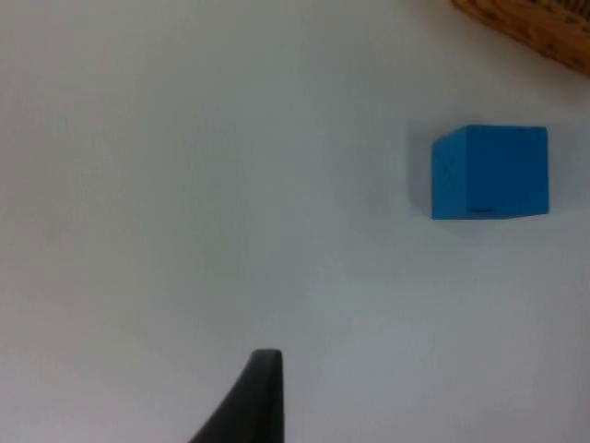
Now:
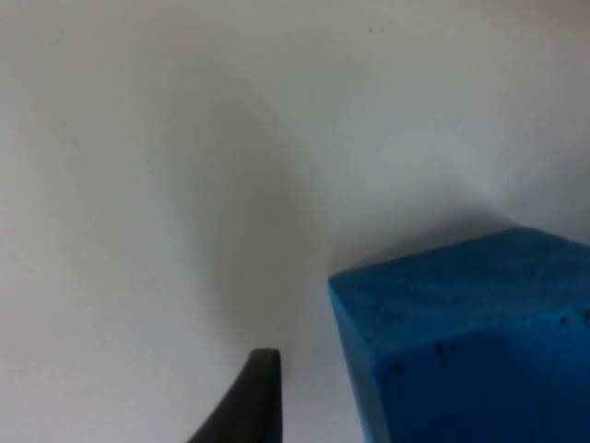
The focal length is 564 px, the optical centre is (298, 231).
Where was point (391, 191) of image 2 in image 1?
[460, 118]
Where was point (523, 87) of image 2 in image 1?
[509, 95]
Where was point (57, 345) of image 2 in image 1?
[336, 139]
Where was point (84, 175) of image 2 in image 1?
[360, 84]
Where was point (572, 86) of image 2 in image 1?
[526, 100]
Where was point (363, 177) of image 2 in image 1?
[451, 111]
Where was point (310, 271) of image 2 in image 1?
[427, 138]
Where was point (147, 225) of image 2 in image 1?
[376, 107]
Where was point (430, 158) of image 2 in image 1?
[475, 111]
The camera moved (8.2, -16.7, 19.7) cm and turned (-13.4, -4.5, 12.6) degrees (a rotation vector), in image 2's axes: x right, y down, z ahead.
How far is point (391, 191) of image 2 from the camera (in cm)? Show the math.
Same point in image 1: (460, 118)
Lens distortion: small
Without the rotation = (460, 118) rotated by (13.4, 4.5, -12.6) degrees = (478, -76)
Shift in y = -76 - 191 = -267 px
Pixels from centre = -76 - 231 = -307 px
Depth = (focal length * move down - pixels from centre * move ahead) / shift = (564 * (-16.7) - (-307) * 19.7) / (-267) = (-9418.8 - (-6047.9)) / (-267) = -3370.9 / (-267) = 12.6 cm
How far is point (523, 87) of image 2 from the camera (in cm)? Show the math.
Same point in image 1: (509, 95)
Lens distortion: small
Without the rotation = (509, 95) rotated by (13.4, 4.5, -12.6) degrees = (530, -119)
Shift in y = -119 - 87 = -206 px
Pixels from centre = -119 - 231 = -350 px
Depth = (focal length * move down - pixels from centre * move ahead) / shift = (564 * (-16.7) - (-350) * 19.7) / (-206) = (-9418.8 - (-6895)) / (-206) = -2523.8 / (-206) = 12.3 cm
